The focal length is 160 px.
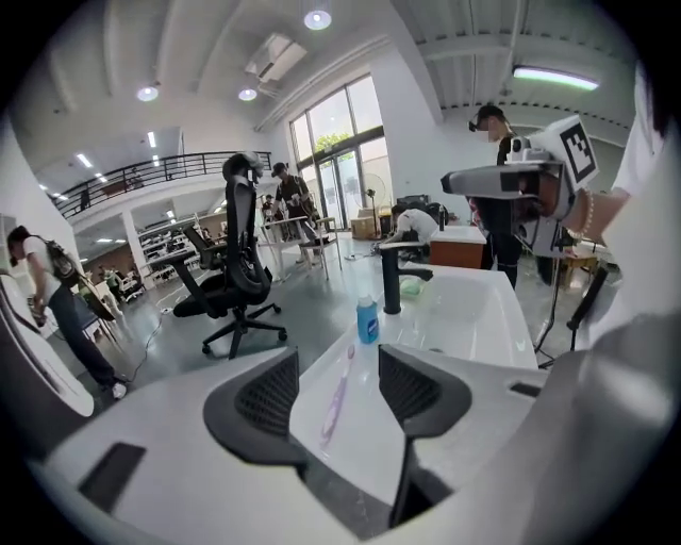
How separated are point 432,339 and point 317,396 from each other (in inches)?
13.87

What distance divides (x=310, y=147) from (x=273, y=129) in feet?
6.312

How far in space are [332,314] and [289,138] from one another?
6.479 m

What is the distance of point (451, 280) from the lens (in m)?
0.501

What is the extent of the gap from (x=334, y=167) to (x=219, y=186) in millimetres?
3813

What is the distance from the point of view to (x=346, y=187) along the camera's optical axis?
466.5 centimetres

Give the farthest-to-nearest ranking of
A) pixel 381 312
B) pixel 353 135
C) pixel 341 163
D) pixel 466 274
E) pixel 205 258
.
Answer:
pixel 341 163
pixel 353 135
pixel 205 258
pixel 466 274
pixel 381 312

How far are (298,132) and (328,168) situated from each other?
202.0cm

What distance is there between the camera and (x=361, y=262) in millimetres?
2366

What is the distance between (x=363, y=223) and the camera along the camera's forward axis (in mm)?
3798

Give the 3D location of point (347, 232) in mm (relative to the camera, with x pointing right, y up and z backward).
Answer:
(280, 1196, -5023)

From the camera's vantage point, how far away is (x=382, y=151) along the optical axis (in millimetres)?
3571

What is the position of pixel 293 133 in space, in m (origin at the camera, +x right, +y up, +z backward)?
(-1.690, 5.079, -4.762)

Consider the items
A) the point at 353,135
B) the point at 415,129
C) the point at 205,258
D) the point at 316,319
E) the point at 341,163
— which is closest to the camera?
the point at 316,319

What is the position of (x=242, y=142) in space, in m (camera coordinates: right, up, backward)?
(-3.530, 4.685, -4.383)

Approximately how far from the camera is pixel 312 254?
2.760 m

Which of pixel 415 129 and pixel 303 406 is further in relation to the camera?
pixel 415 129

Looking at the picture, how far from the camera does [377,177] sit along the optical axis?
3.952 m

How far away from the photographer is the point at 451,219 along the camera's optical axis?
8.507 ft

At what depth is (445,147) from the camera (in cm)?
244.7

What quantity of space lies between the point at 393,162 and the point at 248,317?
13.428 ft

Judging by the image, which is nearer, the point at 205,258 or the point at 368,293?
the point at 368,293

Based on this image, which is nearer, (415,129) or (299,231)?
(299,231)
